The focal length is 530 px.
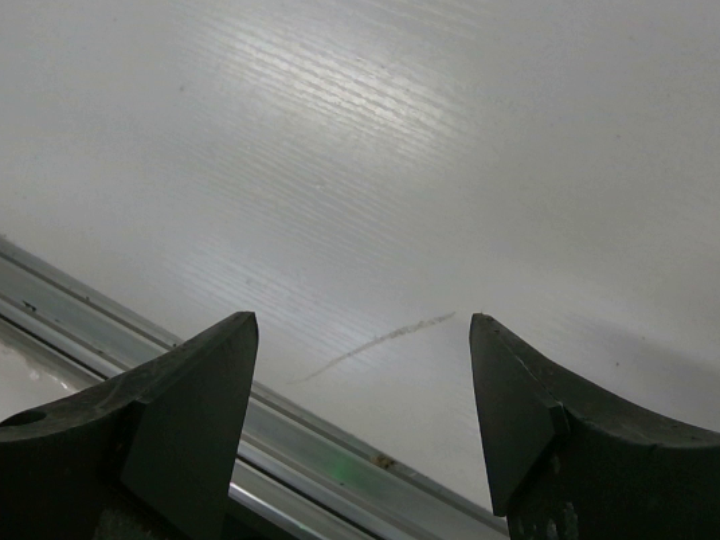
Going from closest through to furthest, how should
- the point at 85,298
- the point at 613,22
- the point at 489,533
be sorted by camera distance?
the point at 613,22 < the point at 489,533 < the point at 85,298

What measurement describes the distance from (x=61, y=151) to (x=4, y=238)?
0.077m

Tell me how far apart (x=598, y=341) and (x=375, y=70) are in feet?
0.553

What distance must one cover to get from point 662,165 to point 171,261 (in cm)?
26.2

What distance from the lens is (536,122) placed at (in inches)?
9.33

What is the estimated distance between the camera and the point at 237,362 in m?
0.131

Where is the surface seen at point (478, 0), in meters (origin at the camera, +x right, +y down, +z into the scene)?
(0.055, -0.125, 0.238)

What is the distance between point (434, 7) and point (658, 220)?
142mm

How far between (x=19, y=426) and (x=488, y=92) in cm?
22.5

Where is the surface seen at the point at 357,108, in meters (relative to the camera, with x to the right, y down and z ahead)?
(-0.001, -0.081, 0.263)

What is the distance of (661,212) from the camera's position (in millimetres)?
225

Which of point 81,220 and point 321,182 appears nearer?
point 321,182

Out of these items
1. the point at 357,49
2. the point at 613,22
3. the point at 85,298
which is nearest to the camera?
the point at 613,22

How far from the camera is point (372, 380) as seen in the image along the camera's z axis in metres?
0.281

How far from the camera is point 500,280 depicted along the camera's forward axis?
0.826 ft

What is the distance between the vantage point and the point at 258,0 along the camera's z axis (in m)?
0.273

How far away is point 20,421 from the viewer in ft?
0.252

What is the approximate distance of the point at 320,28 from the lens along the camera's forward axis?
0.866ft

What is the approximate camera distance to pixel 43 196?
33.8 cm

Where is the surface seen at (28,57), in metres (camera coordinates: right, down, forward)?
(-0.204, -0.131, 0.327)

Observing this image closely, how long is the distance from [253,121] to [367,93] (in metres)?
0.065

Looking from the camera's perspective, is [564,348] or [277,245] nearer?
[564,348]
